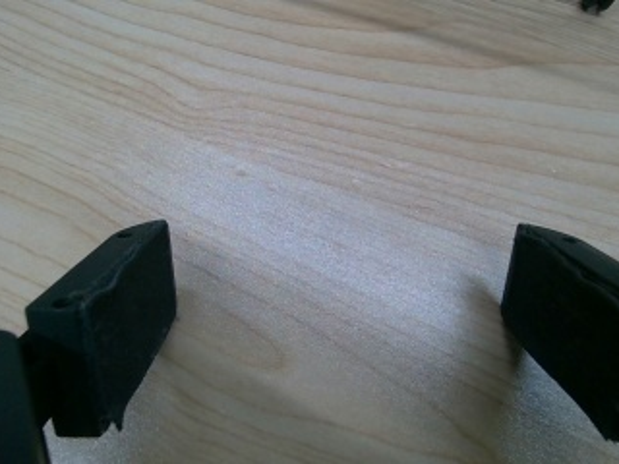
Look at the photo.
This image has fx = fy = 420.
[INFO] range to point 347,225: 4.4 in
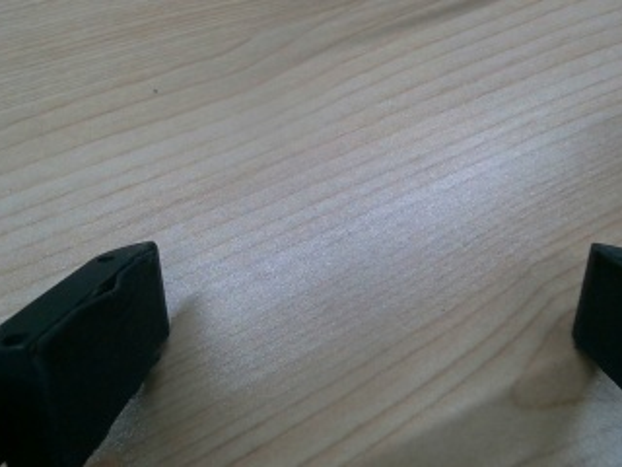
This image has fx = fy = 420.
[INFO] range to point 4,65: 5.5 in
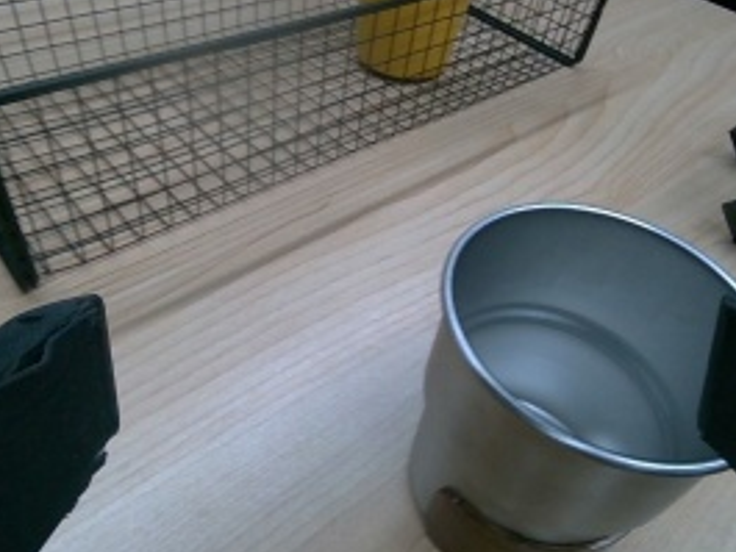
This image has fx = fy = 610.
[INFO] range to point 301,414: 8.1 in
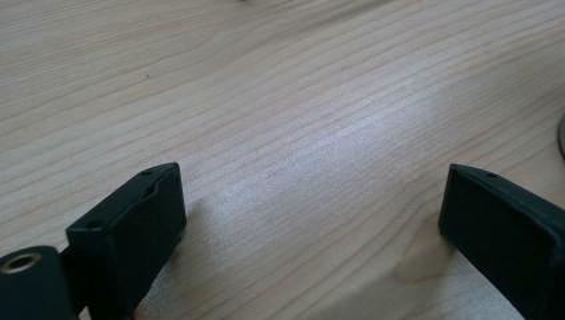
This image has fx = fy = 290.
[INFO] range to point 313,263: 3.7 in
